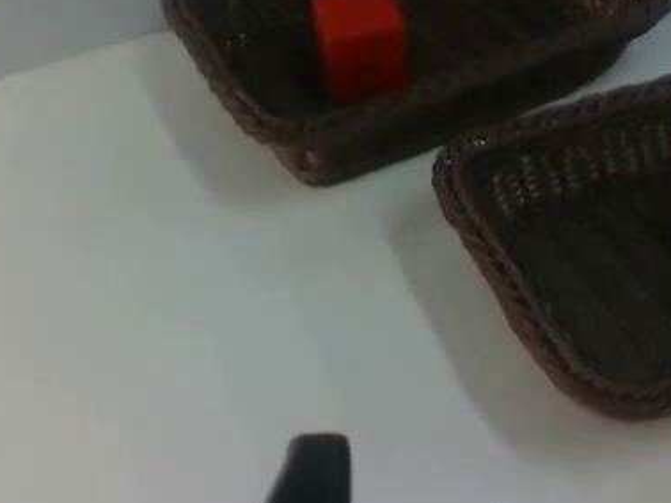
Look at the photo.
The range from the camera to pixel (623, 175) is 24.3 in.
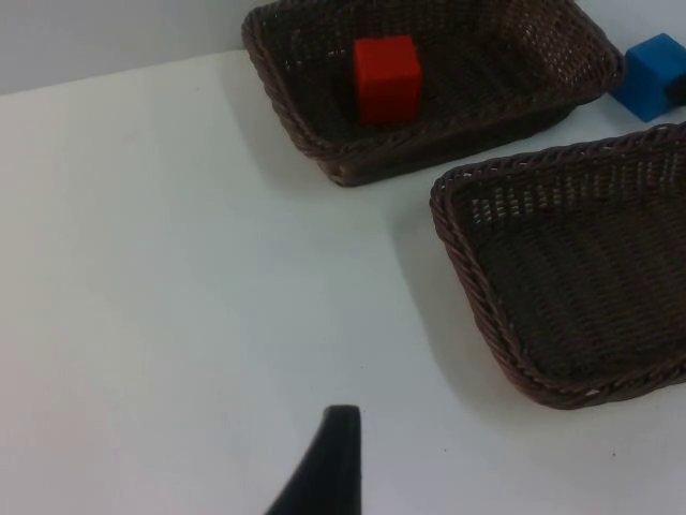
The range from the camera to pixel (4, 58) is 22.5 in.
